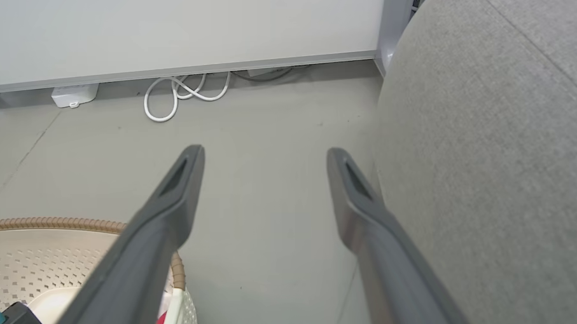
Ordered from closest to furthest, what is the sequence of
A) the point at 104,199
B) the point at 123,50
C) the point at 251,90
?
1. the point at 104,199
2. the point at 123,50
3. the point at 251,90

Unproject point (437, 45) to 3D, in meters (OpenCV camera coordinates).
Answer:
(0.114, -0.090, 0.240)

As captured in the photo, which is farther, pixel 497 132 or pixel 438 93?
pixel 438 93

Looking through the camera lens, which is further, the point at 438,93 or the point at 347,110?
the point at 347,110

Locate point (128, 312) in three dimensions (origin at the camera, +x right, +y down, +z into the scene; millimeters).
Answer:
(-30, 28, 58)

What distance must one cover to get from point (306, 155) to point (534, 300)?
445 mm

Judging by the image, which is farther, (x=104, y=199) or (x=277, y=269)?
(x=104, y=199)

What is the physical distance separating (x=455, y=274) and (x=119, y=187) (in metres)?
0.53

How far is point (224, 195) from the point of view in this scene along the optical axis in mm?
523

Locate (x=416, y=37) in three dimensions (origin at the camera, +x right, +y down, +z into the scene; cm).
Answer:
(11.4, -11.2, 27.8)

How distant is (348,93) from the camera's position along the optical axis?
2.206ft

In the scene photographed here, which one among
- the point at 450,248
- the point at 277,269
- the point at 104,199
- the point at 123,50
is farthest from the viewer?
the point at 123,50

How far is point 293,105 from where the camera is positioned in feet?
2.17

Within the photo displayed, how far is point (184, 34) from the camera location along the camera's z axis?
22.75 inches

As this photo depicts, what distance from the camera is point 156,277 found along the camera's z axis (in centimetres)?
6.9

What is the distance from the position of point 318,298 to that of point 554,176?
1.104ft

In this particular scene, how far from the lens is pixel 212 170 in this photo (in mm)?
556

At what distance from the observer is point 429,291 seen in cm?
6.5

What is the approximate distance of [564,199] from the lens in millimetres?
134

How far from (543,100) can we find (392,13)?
1.603ft

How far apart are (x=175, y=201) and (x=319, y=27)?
58.2cm

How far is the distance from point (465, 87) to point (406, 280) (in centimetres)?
17.7

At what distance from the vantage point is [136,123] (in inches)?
25.47
